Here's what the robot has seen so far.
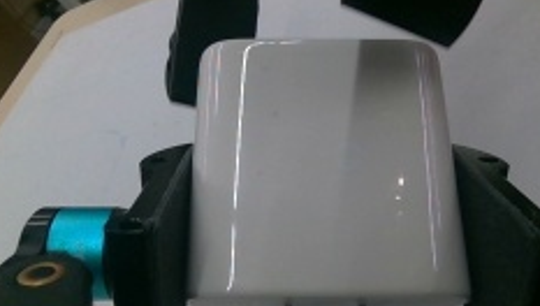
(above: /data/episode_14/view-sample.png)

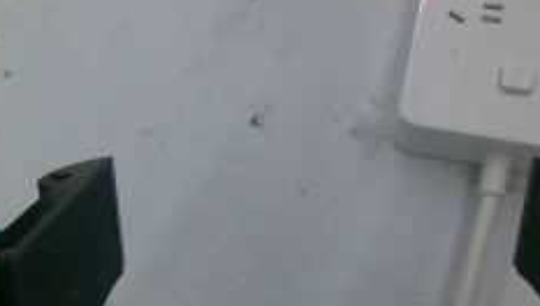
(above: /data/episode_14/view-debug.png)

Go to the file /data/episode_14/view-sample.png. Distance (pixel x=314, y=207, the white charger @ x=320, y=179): 0.6 cm
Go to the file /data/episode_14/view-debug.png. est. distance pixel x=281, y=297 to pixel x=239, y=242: 3.2 cm
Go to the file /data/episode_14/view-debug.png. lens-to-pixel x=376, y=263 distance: 21.2 cm
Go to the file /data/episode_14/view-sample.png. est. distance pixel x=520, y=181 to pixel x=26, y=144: 40.1 cm
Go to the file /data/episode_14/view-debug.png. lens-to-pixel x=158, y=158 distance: 25.2 cm
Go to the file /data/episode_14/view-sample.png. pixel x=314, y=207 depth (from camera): 9.0 cm
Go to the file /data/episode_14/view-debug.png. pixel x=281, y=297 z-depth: 21.4 cm
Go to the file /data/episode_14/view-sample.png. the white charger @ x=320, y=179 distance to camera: 9.2 cm
